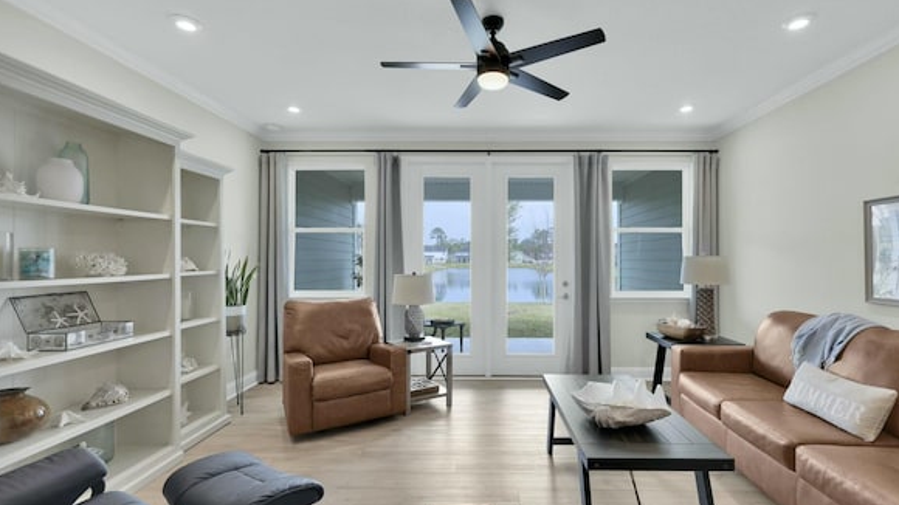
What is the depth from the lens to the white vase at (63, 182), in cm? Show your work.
Opposite edges: (35, 180), (85, 180)
Physical size parallel to the image plane ≈ 25.9 cm
Size in the image = 85 - 35 = 50 px
Focal length ≈ 420 px
Depth = focal length · physical size / size in the image = 420 · 25.9 / 50 = 217.6 cm
